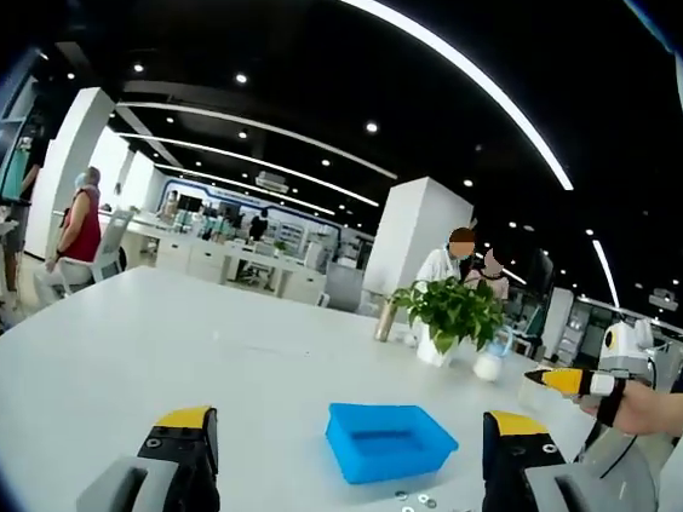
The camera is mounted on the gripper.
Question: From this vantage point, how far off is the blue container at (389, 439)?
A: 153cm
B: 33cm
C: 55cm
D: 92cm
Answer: B

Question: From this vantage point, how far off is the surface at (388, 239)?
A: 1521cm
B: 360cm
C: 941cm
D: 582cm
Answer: B

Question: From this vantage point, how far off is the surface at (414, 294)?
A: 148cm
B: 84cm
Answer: B

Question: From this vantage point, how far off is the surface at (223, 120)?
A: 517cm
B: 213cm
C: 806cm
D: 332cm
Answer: D

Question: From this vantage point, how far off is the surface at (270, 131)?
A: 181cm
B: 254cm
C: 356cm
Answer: C

